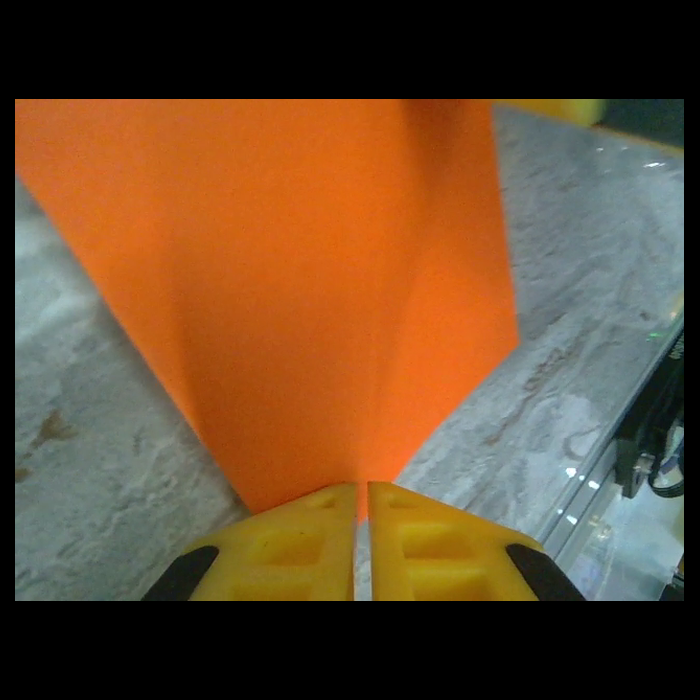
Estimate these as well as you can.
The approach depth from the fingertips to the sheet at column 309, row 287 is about 0.8 centimeters.
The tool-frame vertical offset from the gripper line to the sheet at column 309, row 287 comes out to 4.8 centimeters up.
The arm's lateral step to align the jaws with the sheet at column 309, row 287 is 1.0 centimeters to the left.
